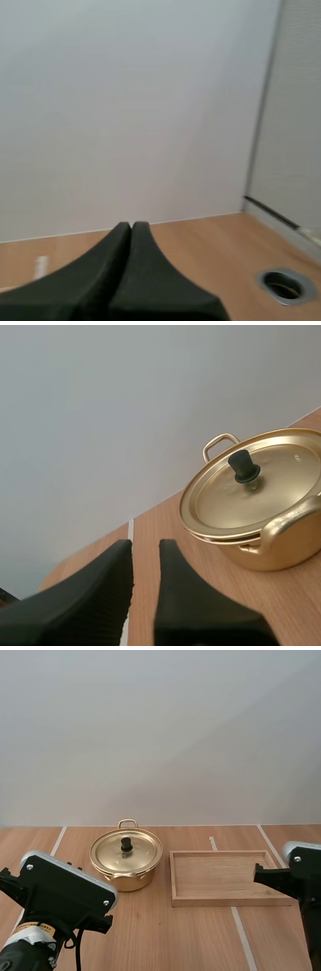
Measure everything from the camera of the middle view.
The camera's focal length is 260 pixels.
As the crow flies, the black knob at column 244, row 466 to the spot at pixel column 260, row 526 is 7 cm.
As the crow flies, the spot at pixel column 161, row 522 to the spot at pixel column 152, row 403 is 20 cm.
As the crow flies, the spot at pixel column 47, row 553 to the spot at pixel column 67, row 557 is 4 cm.
As the crow flies, the spot at pixel column 284, row 367 to the spot at pixel column 280, row 517 is 34 cm.
The depth of the black knob at column 244, row 466 is 25 cm.
Measured from the camera, the spot at pixel column 161, row 522 is 45 cm away.
Looking through the camera, the spot at pixel column 152, row 403 is about 42 cm away.
